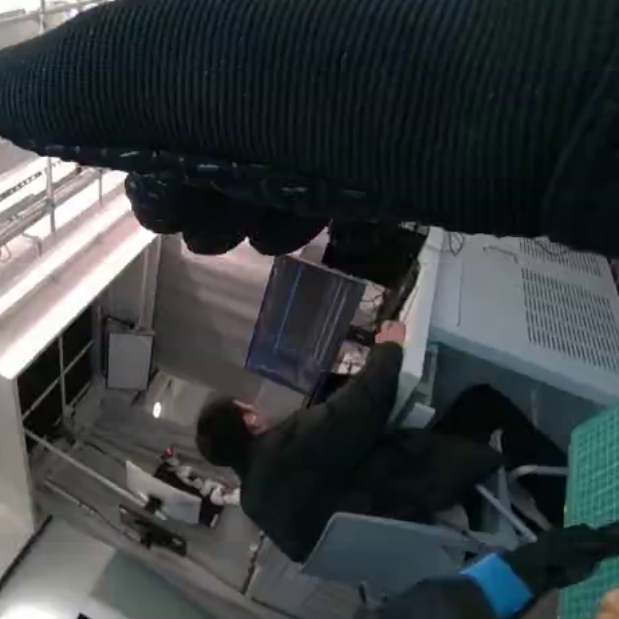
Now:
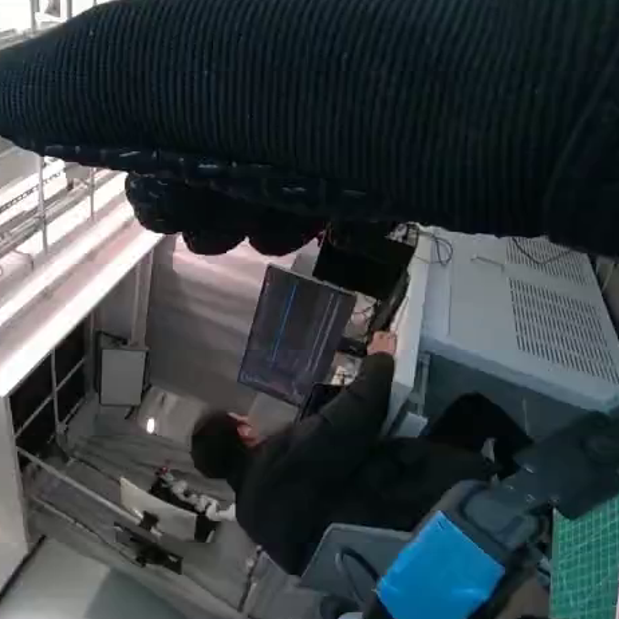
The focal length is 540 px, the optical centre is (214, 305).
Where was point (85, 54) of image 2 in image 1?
on the gripper
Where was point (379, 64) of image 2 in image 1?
on the gripper
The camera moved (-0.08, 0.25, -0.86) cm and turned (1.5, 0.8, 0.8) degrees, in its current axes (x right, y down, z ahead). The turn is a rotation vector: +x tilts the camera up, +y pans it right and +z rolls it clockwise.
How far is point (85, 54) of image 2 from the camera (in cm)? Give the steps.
Same point in image 1: it moves with the camera, so can't triangulate
Estimated depth ≈ 7.4 cm
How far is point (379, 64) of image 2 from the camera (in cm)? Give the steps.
Same point in image 1: it moves with the camera, so can't triangulate
Estimated depth ≈ 6.0 cm
